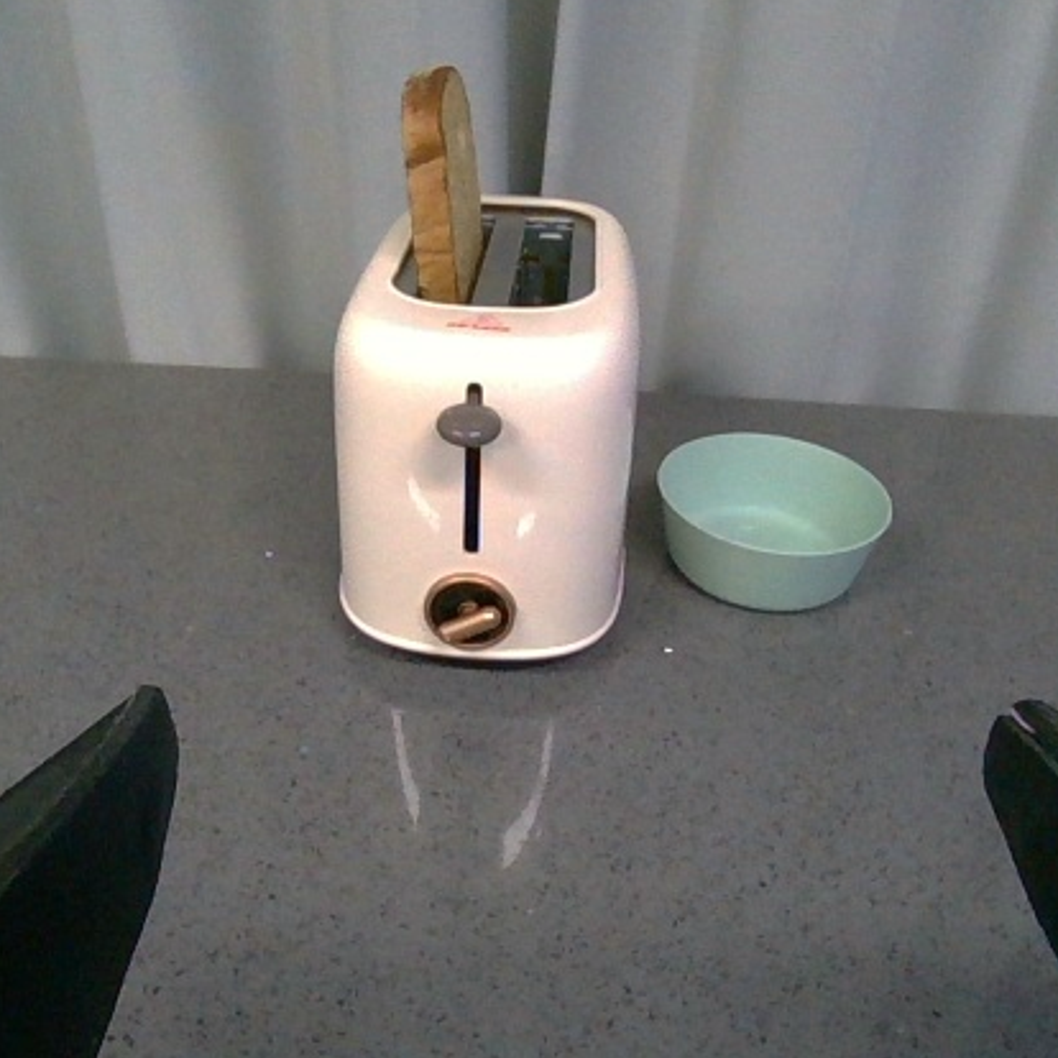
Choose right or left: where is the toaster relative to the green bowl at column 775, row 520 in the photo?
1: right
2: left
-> 2: left
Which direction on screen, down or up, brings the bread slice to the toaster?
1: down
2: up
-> 1: down
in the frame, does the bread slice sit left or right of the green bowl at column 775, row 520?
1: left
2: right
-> 1: left
